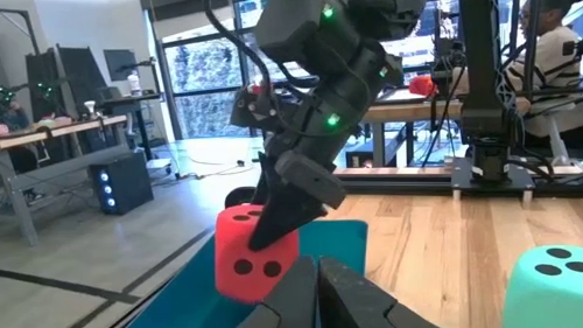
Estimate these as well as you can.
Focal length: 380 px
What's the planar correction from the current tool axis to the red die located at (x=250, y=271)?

4.3 cm left, 12.4 cm down

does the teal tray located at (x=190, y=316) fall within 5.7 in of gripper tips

nope

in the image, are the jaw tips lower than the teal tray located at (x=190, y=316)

nope

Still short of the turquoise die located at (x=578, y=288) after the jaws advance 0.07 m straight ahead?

yep

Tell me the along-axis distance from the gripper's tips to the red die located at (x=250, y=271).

21.4 cm

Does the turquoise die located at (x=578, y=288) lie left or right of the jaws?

right

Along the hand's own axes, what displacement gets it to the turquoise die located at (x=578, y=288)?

19.6 cm right, 9.0 cm down, 13.1 cm forward

